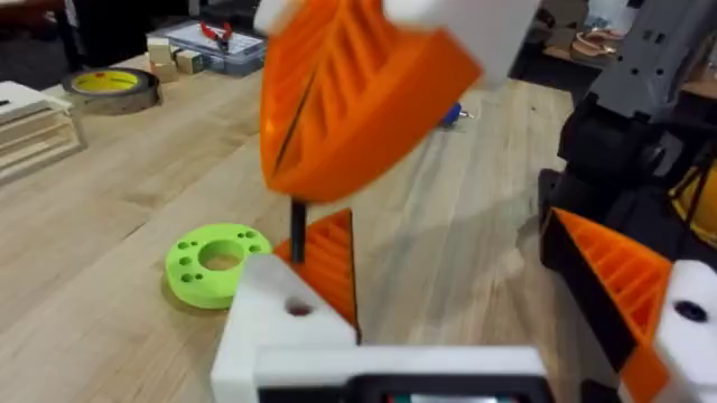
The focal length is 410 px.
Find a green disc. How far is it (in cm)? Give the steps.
Position in the image: (207, 255)
Opposite edges: (182, 300), (240, 225)
Size in pixels = sqrt((240 - 182)^2 + (300 - 225)^2) = 95 px
Actual size: about 8.5 cm
Depth = focal length * actual size / size in pixels = 410 * 8.5 / 95 = 36.7 cm
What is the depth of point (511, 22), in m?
0.085
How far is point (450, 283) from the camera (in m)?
0.385
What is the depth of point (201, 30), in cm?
75.4
